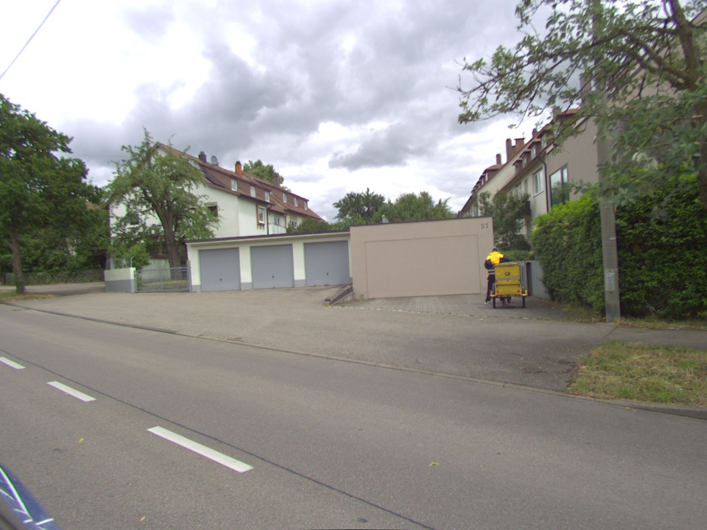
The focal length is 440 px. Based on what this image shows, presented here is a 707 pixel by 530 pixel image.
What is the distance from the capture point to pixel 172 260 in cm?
2932

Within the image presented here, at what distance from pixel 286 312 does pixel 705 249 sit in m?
10.1

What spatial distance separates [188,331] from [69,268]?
38.7m

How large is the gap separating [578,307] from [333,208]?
109ft

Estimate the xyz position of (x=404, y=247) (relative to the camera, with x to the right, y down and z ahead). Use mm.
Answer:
(2211, -713, 18805)

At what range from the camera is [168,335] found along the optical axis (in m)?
10.7

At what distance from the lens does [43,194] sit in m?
25.1

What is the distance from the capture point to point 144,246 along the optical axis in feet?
99.3

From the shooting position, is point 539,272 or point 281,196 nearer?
point 539,272

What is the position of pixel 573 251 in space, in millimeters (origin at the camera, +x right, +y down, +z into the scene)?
(5469, -316, 10886)

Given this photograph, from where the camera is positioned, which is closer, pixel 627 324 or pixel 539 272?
pixel 627 324

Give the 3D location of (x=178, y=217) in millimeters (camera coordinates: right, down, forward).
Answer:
(-12235, -3226, 31013)

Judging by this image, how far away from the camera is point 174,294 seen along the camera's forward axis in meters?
22.6

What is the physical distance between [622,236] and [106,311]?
16819mm

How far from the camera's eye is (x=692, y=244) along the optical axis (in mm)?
8286

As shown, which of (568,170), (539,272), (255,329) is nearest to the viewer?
(255,329)

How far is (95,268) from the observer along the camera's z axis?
4333cm

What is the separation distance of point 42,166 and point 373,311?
19.7 metres

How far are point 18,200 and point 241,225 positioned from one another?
50.6 ft

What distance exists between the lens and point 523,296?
11783 mm

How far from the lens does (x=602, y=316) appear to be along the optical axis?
9.29m

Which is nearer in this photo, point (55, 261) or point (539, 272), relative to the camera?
point (539, 272)

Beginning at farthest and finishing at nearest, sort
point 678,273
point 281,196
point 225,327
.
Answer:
point 281,196 > point 225,327 > point 678,273
